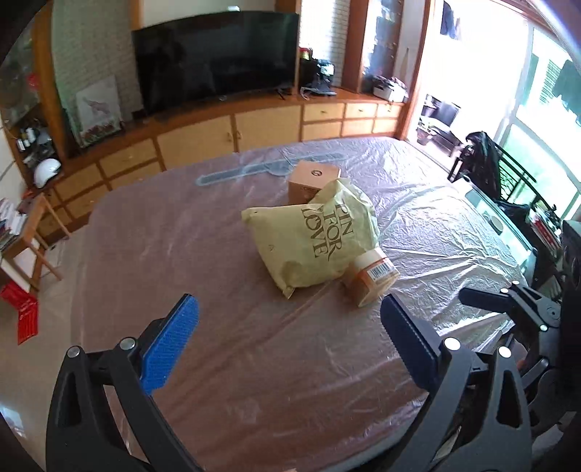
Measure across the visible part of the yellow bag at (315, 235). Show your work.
Actual span: about 7.6 cm
Edge pixels: (304, 204), (332, 279)
Span in the image = sqrt((332 - 304)^2 + (279 - 204)^2) = 80 px
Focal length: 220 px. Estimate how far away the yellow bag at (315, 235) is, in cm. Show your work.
Depth = focal length * actual span / span in the image = 220 * 7.6 / 80 = 20.9 cm
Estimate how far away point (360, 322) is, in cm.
19.3
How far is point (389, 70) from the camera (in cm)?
182.3
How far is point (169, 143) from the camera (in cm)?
128.3
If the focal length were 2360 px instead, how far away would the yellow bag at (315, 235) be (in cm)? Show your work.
Depth = focal length * actual span / span in the image = 2360 * 7.6 / 80 = 224.2 cm
